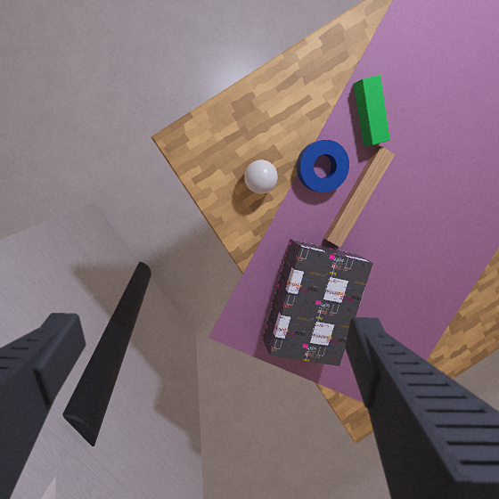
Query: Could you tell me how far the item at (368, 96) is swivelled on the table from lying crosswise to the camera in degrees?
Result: 75 degrees
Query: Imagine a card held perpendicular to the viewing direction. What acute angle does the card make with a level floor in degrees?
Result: 16 degrees
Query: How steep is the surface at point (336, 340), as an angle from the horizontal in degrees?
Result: 0 degrees
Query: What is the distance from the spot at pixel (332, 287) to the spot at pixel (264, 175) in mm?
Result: 175 millimeters
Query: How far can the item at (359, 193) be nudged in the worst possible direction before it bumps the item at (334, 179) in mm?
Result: 23 millimeters
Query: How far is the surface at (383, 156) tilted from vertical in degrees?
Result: 90 degrees
